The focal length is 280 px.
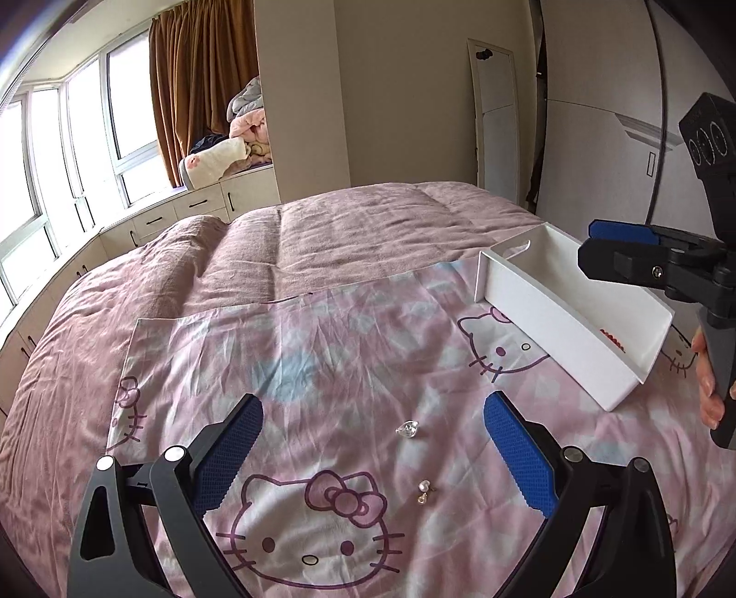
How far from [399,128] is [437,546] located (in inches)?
66.29

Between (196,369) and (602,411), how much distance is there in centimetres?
55.8

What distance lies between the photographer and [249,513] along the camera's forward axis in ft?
0.674

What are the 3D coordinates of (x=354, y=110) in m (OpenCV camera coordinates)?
(-0.087, -1.075, 1.181)

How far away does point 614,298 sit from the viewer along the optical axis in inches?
13.15

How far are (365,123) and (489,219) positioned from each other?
1017 millimetres

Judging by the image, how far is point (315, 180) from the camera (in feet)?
4.302

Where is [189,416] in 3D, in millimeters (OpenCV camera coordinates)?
(-225, 123, 281)

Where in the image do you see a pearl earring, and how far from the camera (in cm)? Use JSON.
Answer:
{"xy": [423, 491], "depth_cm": 24.6}

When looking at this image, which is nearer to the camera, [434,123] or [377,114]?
[377,114]

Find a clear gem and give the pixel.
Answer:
(407, 428)

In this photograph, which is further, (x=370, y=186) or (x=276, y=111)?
(x=276, y=111)

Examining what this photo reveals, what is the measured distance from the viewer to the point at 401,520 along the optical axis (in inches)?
8.74

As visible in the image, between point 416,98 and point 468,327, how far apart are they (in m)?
1.482

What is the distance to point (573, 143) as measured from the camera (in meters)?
1.193

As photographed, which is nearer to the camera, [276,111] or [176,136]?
[276,111]

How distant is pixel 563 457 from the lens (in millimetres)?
63

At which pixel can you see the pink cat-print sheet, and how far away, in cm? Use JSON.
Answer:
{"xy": [322, 349], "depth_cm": 37.5}

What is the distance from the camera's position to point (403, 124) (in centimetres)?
129.4

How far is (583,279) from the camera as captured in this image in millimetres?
385

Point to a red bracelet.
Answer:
(611, 338)
